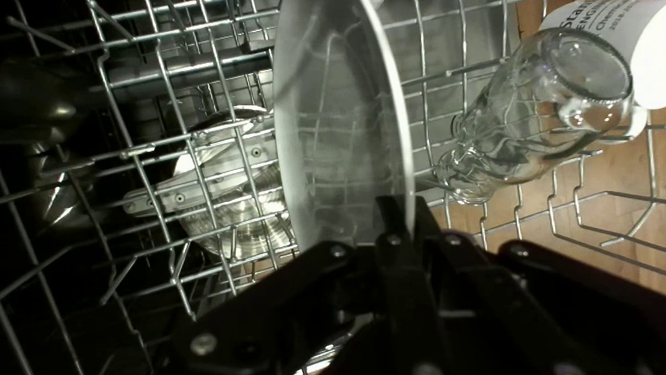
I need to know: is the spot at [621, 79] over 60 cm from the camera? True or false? false
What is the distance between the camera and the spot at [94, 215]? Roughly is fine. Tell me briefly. 32 cm, roughly.
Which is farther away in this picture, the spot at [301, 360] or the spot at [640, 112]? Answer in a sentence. The spot at [640, 112] is the farther one.
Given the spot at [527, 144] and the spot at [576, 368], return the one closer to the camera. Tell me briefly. Closer: the spot at [576, 368]
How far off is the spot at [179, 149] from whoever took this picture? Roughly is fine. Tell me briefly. About 33 cm.
